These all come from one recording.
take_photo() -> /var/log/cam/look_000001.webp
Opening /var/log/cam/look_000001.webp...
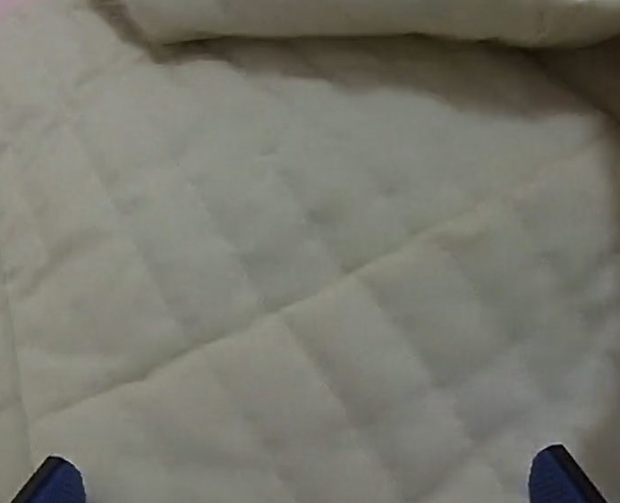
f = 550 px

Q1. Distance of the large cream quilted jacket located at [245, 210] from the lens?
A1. 0.148 m.

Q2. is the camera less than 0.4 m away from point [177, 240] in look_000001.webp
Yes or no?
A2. Yes.

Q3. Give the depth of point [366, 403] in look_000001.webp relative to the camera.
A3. 0.120 m.

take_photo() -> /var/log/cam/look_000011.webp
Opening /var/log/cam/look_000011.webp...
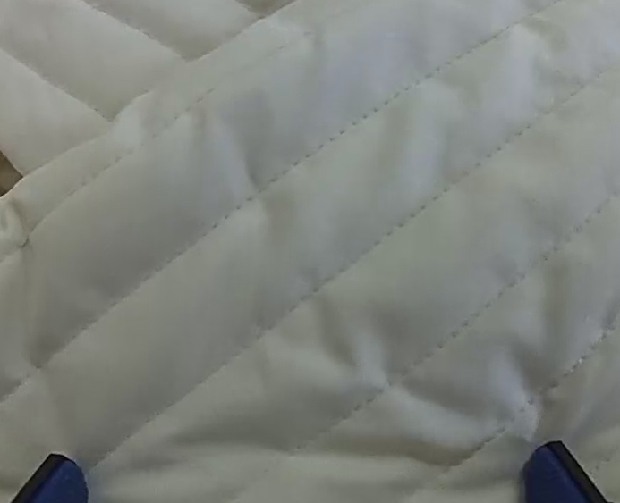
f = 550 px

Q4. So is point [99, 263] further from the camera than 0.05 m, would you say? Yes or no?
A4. Yes.

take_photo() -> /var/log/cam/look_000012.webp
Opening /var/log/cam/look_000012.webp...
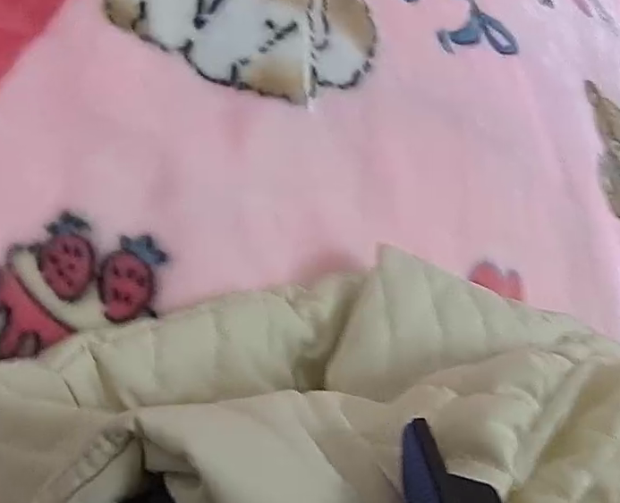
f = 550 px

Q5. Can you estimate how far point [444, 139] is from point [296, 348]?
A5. 0.218 m.

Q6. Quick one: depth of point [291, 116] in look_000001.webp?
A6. 0.167 m.

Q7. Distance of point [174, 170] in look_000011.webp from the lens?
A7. 0.104 m.

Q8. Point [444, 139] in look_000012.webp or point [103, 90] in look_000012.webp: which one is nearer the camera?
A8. Point [103, 90] in look_000012.webp.

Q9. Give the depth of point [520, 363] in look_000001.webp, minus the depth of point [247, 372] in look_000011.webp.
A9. 0.030 m.

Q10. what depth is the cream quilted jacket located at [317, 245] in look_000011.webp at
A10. 0.104 m.

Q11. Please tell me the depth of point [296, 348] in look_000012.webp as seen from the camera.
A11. 0.221 m.

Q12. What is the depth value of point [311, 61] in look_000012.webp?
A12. 0.316 m.

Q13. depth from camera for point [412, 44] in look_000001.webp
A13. 0.189 m.

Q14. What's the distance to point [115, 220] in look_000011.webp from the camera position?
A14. 0.102 m.

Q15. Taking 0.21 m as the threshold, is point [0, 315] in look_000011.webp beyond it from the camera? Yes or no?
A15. No.

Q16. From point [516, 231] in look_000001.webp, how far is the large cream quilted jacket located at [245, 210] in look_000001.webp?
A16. 0.074 m.

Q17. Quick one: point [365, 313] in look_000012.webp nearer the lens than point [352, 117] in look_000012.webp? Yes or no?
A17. Yes.

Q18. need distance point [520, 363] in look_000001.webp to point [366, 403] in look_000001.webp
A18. 0.041 m.

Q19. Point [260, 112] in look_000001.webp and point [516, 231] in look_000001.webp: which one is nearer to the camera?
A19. Point [516, 231] in look_000001.webp.

